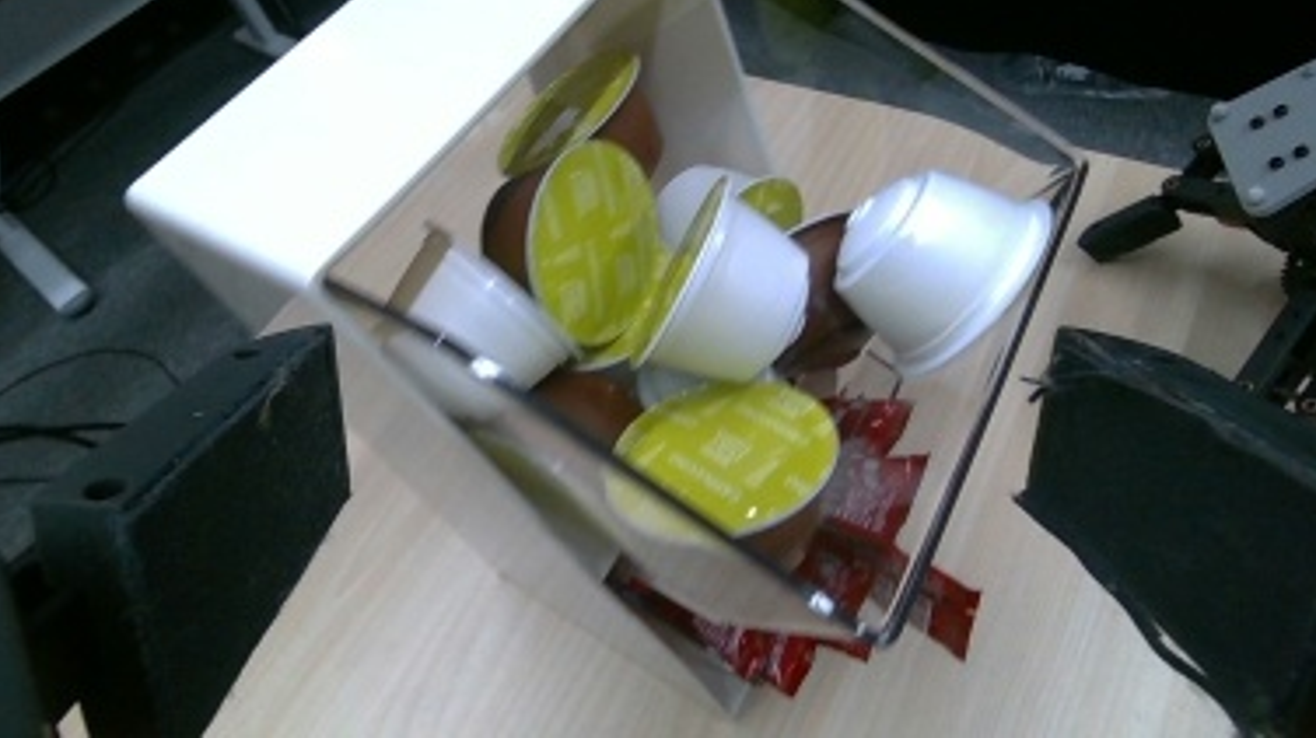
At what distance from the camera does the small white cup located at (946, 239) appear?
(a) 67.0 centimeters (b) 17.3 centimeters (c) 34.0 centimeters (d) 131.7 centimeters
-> (b)
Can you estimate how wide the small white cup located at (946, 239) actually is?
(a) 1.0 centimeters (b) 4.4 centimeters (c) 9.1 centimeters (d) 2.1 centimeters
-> (b)
